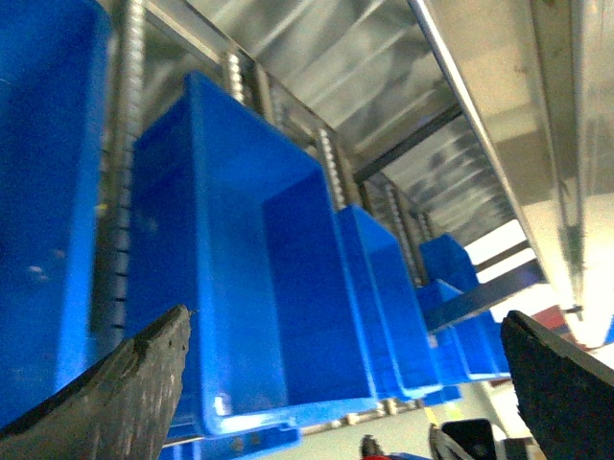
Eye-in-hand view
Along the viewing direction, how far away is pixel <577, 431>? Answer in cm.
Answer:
Its depth is about 7.5 cm.
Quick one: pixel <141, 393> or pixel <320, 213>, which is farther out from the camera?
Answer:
Pixel <320, 213>, it's more distant.
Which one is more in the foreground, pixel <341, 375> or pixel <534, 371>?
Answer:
Pixel <534, 371> is nearer the lens.
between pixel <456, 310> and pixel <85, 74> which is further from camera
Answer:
The more distant is pixel <456, 310>.
